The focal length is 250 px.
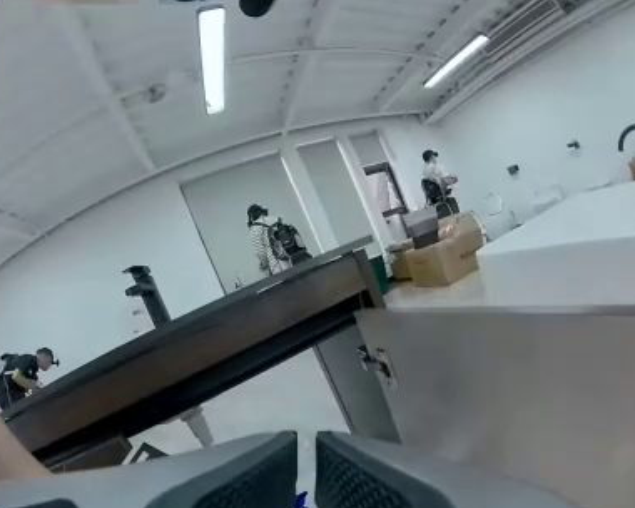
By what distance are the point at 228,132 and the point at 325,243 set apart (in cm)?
199.6

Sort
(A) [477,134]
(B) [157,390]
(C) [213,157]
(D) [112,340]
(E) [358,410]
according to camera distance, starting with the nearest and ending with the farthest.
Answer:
(B) [157,390]
(E) [358,410]
(D) [112,340]
(C) [213,157]
(A) [477,134]

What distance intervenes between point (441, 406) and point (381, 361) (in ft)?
0.33

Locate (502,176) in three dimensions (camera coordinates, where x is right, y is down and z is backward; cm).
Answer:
(310.1, -144.7, -384.8)

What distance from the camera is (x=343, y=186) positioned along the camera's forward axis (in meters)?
4.01

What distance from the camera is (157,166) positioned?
2.91 m

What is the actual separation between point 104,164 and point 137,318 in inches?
73.85

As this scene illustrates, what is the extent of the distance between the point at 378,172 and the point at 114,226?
4064 mm

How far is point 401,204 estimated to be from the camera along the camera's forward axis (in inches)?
175.04

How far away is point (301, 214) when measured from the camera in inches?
147.08

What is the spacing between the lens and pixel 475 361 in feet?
0.58

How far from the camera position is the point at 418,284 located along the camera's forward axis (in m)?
2.91

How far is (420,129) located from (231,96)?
3434 mm

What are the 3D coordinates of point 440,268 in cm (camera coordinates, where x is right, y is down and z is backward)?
(128.5, 11.4, -253.7)

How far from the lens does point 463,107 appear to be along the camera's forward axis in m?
4.01

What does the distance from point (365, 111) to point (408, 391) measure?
14.703 feet

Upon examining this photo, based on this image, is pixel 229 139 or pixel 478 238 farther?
pixel 229 139

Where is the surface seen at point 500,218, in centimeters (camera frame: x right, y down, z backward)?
(296.6, -70.2, -373.2)

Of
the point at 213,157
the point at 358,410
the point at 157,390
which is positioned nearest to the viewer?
the point at 157,390

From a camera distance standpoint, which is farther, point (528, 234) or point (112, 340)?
point (112, 340)

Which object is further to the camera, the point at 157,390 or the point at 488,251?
the point at 488,251

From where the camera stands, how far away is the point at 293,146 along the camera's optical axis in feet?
12.36

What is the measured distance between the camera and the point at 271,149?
3.69m
